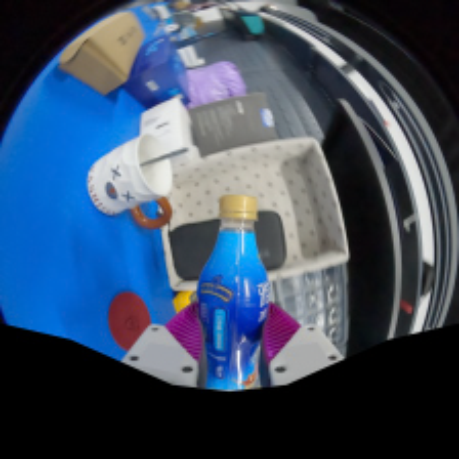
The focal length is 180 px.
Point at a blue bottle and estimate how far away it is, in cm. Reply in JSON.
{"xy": [232, 287], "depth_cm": 10.0}
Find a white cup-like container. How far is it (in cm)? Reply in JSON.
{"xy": [117, 183], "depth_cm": 15.7}
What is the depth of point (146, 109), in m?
0.320
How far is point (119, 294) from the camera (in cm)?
19.3
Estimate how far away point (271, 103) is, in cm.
60.2
